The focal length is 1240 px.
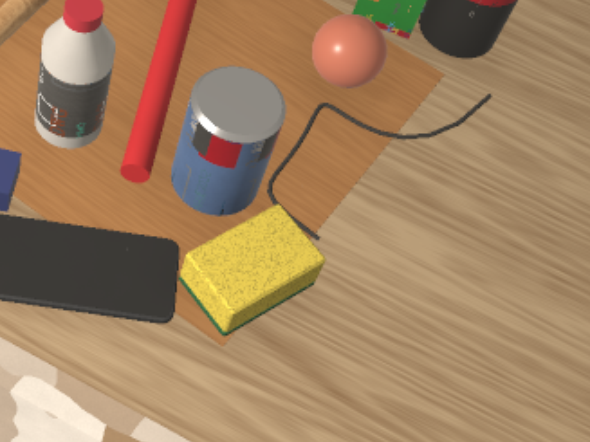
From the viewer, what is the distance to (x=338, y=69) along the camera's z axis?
1.078 m

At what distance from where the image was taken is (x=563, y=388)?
100.5 cm

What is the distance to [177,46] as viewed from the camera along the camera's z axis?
1.074 metres

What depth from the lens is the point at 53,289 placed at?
36.73 inches

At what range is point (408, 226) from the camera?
105.6 cm

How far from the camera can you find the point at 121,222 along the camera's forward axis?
38.97 inches

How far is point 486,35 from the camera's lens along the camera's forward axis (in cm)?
114.5
